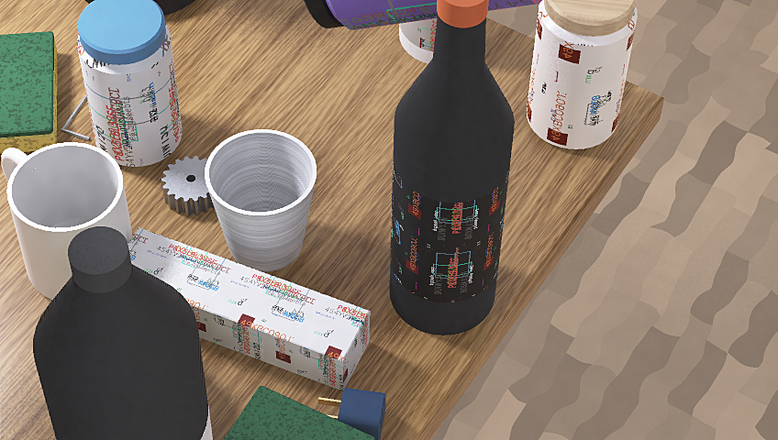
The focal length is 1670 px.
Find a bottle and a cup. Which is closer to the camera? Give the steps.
Bottle: pixel (119, 350), depth ≈ 85.5 cm
Cup: pixel (261, 186), depth ≈ 122.1 cm
Comparison: 85.5 < 122.1
Closer to the camera: bottle
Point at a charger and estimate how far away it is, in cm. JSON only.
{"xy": [360, 410], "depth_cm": 111.0}
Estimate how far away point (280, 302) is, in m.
1.147
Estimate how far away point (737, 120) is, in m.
2.543
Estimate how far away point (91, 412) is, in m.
0.873
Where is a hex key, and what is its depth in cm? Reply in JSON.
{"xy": [70, 120], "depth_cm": 129.4}
